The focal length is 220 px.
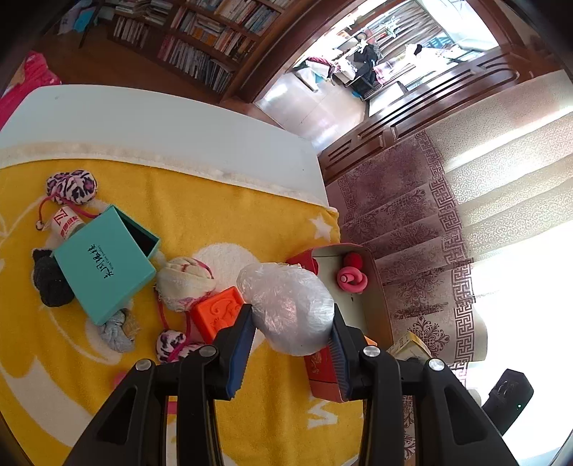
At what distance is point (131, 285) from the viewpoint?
16.4cm

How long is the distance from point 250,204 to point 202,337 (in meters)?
0.221

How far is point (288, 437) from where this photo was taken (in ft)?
0.804

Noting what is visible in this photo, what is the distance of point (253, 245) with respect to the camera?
33.4cm

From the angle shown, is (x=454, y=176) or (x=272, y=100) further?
(x=272, y=100)

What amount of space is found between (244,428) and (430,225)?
56.4 cm

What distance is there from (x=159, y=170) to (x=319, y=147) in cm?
201.7

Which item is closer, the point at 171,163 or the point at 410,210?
the point at 171,163

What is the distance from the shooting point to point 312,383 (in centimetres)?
30.3

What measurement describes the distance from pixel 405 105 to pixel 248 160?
1239mm

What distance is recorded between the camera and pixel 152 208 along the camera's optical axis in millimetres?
255

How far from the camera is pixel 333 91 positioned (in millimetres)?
2915

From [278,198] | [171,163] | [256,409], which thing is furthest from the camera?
[278,198]

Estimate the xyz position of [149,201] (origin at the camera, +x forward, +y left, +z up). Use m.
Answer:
(0.255, 0.193, 0.067)

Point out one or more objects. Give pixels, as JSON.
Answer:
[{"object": "crumpled plastic bag", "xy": [286, 305]}]

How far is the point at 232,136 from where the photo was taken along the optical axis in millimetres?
388

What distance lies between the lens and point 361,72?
3.156 meters

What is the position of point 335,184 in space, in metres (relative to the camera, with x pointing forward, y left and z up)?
(0.971, -0.211, 0.301)
